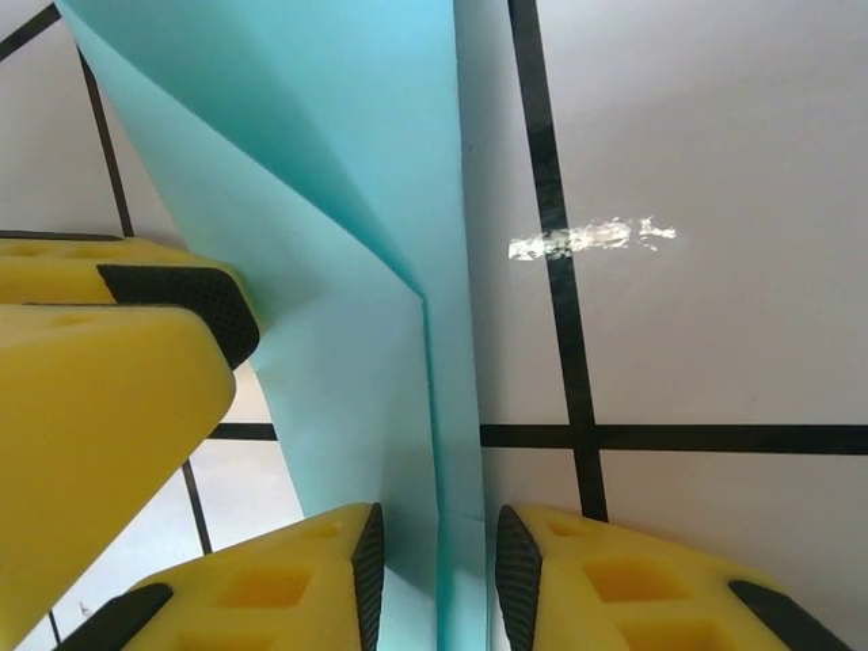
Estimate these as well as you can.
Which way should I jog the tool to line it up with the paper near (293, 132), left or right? Left.
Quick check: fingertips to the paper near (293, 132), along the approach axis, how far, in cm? Around 2.6 cm.
